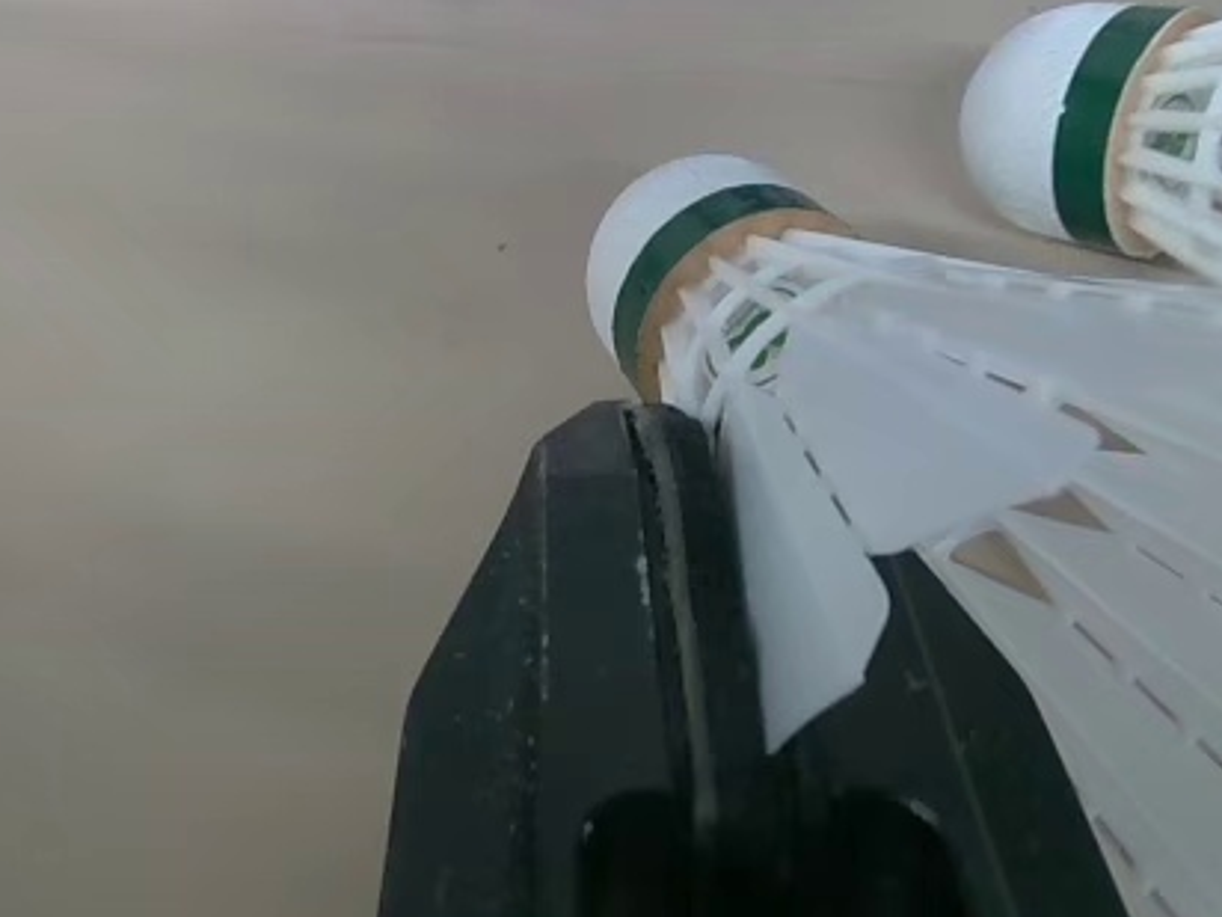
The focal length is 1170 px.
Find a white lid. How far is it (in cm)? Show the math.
Location: (1018, 90)
Edges: (1004, 216), (1058, 9)
Size in pixels = √((1058 − 1004)² + (216 − 9)²) = 214 px
True size ≈ 2.5 cm
Distance from the camera = focal length × true size / size in pixels = 1170 × 2.5 / 214 = 13.7 cm
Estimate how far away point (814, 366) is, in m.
0.089
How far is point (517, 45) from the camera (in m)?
0.181
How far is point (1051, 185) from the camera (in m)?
0.133
